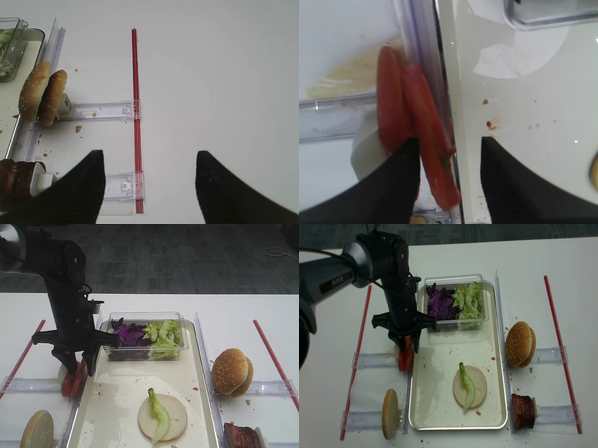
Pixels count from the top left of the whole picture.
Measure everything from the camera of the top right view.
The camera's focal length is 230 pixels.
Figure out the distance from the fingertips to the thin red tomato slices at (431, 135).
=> Close to 0.7 inches.
